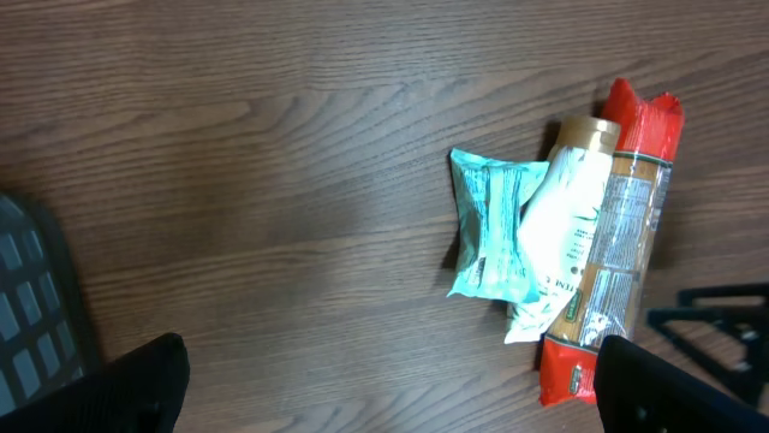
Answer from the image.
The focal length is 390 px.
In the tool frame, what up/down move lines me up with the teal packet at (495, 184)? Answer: down: 4.6 centimetres
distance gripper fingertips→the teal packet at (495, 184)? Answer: approximately 25.5 centimetres
